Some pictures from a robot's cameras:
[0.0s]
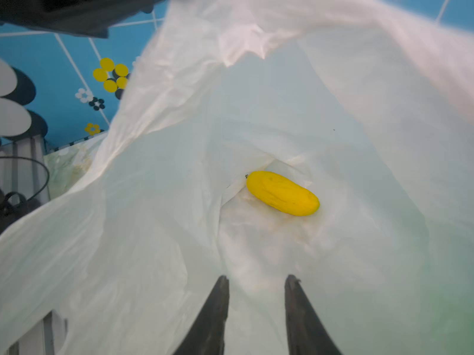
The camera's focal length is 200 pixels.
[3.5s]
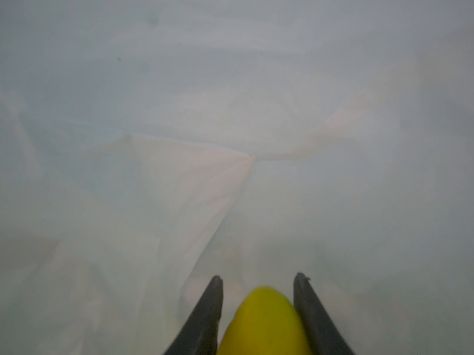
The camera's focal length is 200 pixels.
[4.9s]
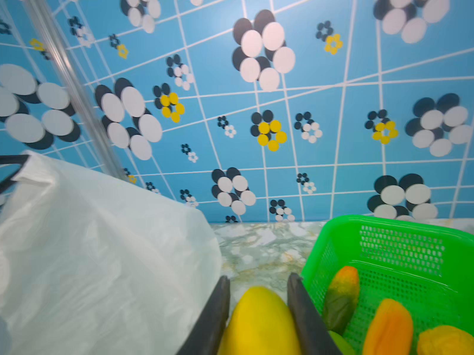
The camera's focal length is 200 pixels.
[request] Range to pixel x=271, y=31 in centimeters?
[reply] 46.4
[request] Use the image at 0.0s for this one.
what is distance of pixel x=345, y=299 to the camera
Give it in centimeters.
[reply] 23.7
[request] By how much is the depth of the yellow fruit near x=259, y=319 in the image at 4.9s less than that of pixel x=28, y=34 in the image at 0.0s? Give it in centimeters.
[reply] 32.5
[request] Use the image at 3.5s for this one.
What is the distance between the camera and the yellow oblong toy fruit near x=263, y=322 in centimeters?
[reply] 7.4
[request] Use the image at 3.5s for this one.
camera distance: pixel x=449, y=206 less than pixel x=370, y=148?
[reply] yes
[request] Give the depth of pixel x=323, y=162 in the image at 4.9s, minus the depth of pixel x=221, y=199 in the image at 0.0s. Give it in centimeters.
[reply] 19.3
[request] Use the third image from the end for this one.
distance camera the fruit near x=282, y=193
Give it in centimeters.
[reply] 29.7
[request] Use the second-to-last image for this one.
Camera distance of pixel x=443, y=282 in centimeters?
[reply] 11.0
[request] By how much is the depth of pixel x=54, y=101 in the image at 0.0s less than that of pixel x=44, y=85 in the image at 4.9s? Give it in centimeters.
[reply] 18.4
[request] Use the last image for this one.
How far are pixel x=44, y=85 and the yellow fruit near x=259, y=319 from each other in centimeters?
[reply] 89.6
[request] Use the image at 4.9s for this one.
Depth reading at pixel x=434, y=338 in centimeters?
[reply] 23.1
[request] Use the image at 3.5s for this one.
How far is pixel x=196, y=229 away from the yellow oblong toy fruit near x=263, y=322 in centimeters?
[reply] 11.7
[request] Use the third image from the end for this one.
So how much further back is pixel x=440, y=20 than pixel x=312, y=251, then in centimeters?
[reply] 8.1
